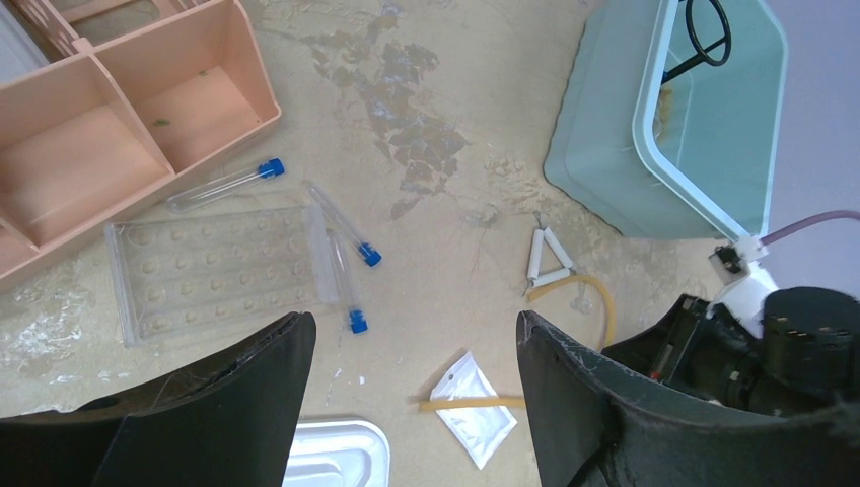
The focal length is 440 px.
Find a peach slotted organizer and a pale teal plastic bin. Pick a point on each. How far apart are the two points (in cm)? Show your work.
Peach slotted organizer: pixel (130, 116), depth ≈ 24.1 cm
Pale teal plastic bin: pixel (678, 185), depth ≈ 36.7 cm
Gap across the image ≈ 37.8 cm
Depth gap = 36.7 - 24.1 = 12.6 cm
Straight-line distance = √(gap across the image² + depth gap²) = √(37.8² + 12.6²) = 39.8 cm
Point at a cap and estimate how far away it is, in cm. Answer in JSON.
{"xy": [270, 169], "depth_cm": 32.9}
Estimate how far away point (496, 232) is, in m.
0.447
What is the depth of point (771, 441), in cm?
4.2
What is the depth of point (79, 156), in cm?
25.7
